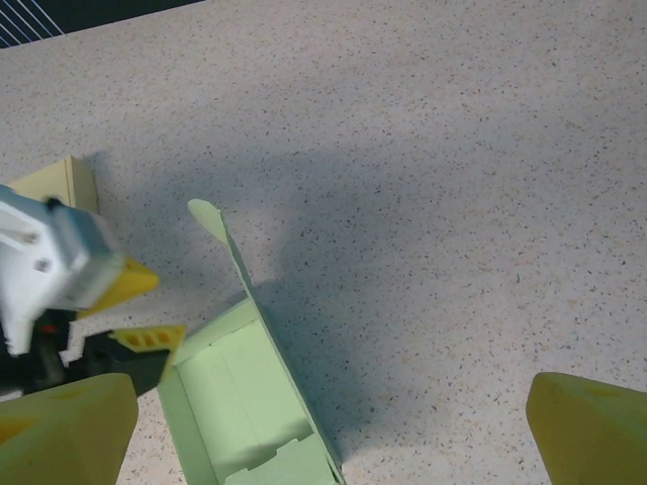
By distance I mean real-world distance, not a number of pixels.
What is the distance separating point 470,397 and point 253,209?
27.1 centimetres

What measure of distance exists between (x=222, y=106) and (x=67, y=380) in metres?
0.35

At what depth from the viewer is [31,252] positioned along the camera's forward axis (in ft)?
0.64

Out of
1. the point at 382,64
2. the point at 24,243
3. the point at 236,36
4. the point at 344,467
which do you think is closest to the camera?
the point at 24,243

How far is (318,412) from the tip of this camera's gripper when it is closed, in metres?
0.27

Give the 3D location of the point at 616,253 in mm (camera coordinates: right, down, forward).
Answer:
(250, 6, 336)

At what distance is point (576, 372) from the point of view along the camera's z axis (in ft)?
1.02

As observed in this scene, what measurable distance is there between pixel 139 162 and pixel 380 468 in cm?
41.7

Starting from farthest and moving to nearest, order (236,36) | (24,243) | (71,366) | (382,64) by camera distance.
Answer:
1. (236,36)
2. (382,64)
3. (71,366)
4. (24,243)

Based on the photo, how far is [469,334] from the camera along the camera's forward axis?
1.099 feet

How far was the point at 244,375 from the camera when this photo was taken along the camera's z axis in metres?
0.36

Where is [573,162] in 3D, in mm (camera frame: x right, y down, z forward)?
(235, -80, 371)

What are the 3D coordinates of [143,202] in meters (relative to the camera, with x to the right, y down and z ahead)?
(-0.208, -0.050, 0.450)

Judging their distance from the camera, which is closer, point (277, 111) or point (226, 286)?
point (226, 286)

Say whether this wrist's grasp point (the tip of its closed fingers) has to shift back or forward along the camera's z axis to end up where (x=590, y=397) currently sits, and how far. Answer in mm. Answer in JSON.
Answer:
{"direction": "back", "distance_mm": 18}

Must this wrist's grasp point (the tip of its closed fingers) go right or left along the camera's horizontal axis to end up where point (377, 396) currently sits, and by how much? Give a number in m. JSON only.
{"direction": "right", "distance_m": 0.043}

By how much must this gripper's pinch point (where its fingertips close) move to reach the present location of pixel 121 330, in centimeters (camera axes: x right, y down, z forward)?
(-12.8, 1.8, 15.2)

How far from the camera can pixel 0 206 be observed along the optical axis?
0.19 m

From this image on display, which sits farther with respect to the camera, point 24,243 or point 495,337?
point 495,337

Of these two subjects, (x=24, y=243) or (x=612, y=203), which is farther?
(x=612, y=203)

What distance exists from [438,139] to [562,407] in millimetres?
362

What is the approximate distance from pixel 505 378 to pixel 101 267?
30.2cm

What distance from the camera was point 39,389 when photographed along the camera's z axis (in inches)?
8.57

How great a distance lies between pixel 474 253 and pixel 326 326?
15.1cm

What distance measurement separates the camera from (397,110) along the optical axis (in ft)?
1.41

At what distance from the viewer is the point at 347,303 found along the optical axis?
0.36 m

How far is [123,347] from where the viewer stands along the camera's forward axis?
239mm
